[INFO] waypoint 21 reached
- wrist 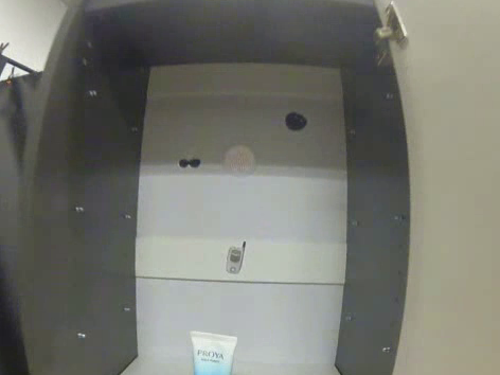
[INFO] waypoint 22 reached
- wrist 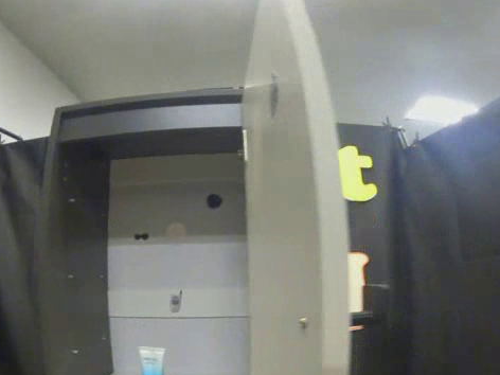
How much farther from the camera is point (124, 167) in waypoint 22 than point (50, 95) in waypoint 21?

57 centimeters.

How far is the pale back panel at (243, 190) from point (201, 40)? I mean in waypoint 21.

Approximately 29 centimeters.

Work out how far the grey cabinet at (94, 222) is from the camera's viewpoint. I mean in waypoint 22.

Approximately 72 centimeters.

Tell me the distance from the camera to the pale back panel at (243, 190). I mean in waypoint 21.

Approximately 57 centimeters.

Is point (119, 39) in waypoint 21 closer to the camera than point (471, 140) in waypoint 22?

Yep.

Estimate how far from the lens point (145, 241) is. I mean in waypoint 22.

Approximately 80 centimeters.

